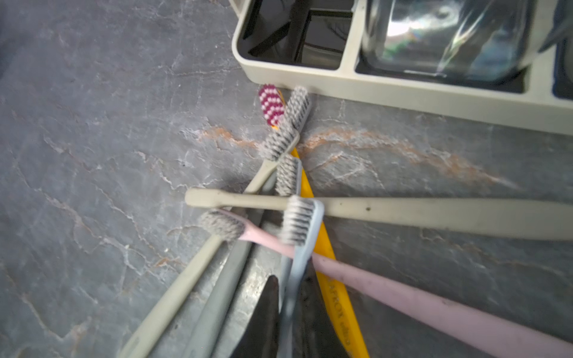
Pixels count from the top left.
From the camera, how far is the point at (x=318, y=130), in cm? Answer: 12 centimetres
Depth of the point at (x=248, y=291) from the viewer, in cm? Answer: 11 centimetres
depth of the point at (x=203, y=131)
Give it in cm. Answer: 14 centimetres
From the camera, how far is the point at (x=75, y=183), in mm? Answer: 166 millimetres
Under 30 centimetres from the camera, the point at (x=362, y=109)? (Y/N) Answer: Y
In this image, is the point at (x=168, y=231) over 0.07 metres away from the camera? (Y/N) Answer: Y
